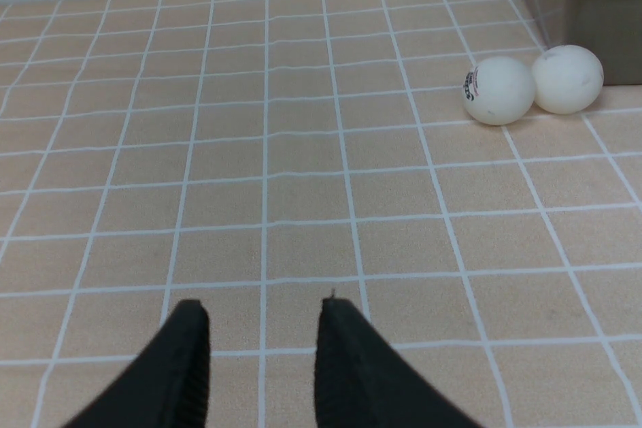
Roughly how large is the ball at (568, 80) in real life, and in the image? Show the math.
Physical span ≈ 3.9 cm
Opposite edges: (564, 45), (572, 113)
Span in the image = sqrt((572 - 564)^2 + (113 - 45)^2) = 68 px
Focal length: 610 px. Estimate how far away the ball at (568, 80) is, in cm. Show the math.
Distance from the camera = focal length * physical span / span in the image = 610 * 3.9 / 68 = 35.0 cm
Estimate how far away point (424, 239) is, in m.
0.312
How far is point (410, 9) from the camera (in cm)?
49.1
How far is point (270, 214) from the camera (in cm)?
33.8
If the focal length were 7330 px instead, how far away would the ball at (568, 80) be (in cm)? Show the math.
Distance from the camera = focal length * physical span / span in the image = 7330 * 3.9 / 68 = 420.4 cm
